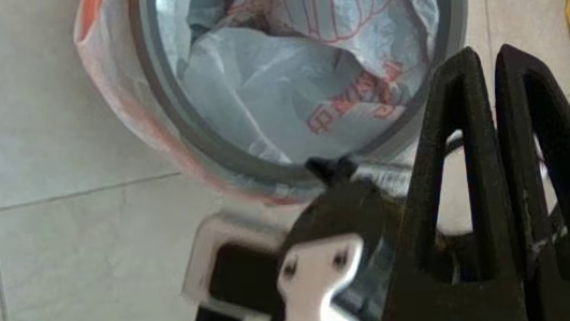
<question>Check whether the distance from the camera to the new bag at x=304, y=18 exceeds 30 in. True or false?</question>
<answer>false</answer>
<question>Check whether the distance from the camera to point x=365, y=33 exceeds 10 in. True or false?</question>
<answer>true</answer>
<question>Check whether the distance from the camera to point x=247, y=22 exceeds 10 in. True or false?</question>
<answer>true</answer>
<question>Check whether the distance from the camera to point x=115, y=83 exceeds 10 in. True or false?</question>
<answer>true</answer>
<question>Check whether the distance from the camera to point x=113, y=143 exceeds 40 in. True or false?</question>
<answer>false</answer>
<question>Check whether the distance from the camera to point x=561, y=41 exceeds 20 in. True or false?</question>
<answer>true</answer>
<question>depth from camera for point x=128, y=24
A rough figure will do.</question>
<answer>About 18 in from the camera.</answer>
